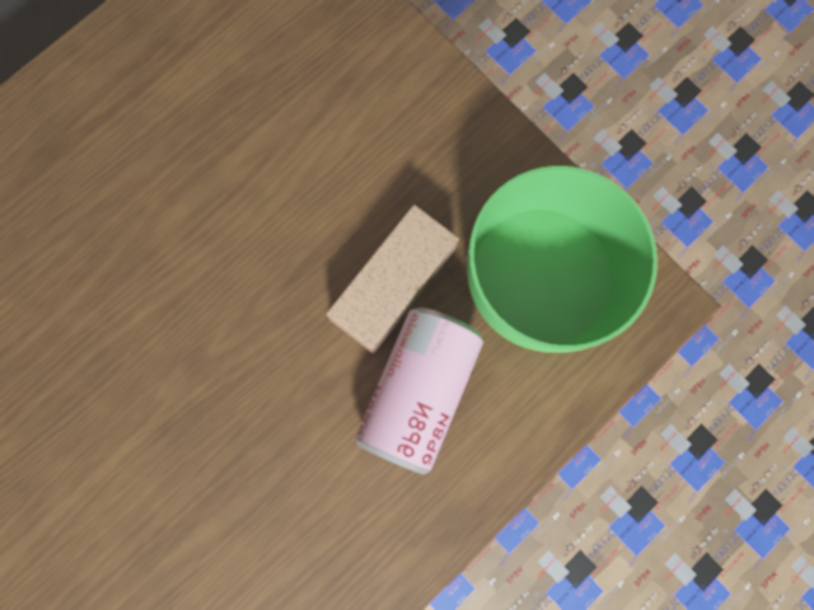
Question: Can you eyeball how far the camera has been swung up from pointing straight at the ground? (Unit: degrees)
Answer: 10

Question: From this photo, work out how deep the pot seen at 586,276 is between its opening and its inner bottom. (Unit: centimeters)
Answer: 7.9

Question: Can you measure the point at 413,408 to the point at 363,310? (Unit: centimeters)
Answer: 9.5

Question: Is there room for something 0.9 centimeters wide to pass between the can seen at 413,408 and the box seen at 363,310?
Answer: no

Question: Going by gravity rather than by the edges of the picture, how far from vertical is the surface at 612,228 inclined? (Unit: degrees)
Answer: 9

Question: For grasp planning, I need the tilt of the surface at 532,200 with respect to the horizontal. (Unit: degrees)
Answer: 80

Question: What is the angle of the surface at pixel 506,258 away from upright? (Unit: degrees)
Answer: 90

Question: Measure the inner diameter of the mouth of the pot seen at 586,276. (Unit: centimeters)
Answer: 14.2

